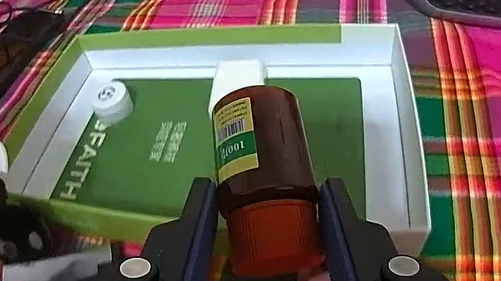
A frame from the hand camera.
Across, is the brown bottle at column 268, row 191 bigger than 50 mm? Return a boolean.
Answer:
false
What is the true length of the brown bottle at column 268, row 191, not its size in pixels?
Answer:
58 mm
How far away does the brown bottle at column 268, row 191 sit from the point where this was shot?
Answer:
109 mm
